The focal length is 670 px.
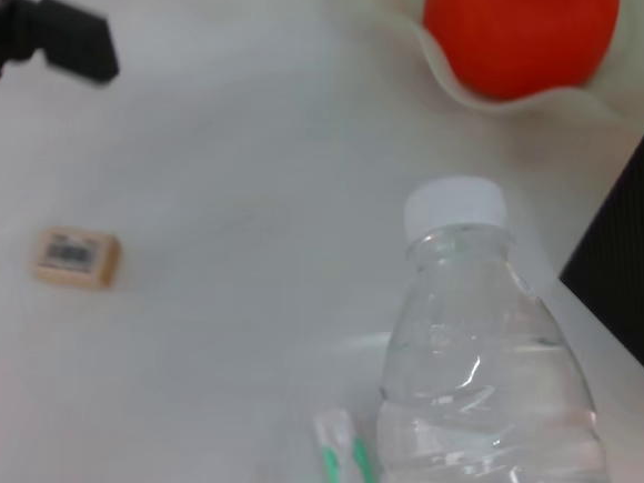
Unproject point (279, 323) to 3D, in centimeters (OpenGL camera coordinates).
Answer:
(-1.8, -3.5, -28.2)

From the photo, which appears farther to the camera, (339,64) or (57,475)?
(339,64)

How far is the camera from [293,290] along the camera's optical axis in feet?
0.948

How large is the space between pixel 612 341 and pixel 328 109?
0.544 ft

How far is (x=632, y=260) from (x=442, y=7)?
143 millimetres

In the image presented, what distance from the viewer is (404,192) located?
30.7 cm

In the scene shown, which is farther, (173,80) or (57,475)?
(173,80)

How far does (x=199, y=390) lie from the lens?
27.2 centimetres

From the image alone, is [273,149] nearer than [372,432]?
No

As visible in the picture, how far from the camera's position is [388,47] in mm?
346

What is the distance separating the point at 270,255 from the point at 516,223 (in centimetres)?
11.0

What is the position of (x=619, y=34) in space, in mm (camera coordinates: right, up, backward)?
(148, 103, -337)

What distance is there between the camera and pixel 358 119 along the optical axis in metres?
0.327

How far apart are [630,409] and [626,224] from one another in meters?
0.078

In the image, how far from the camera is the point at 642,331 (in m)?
0.254

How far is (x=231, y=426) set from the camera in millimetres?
264

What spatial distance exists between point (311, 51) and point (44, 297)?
175 mm

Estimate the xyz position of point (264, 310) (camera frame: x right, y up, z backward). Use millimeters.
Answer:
(-24, -29, -285)

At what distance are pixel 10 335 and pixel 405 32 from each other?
0.776 feet

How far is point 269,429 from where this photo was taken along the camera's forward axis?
263 mm

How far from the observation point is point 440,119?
1.064 ft
